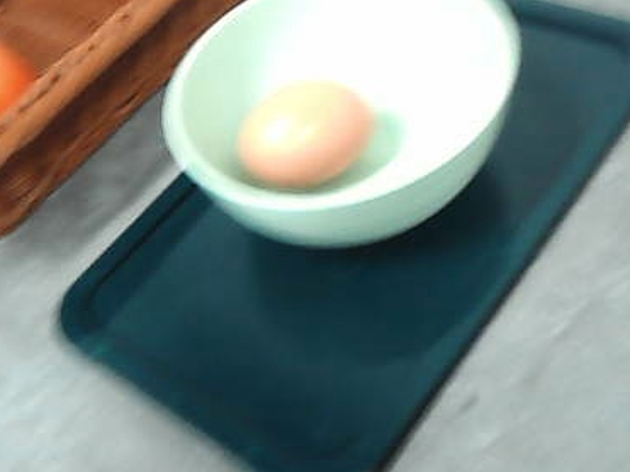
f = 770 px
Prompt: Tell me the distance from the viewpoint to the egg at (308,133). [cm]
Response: 30.8 cm

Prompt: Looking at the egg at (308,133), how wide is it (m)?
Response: 0.053 m

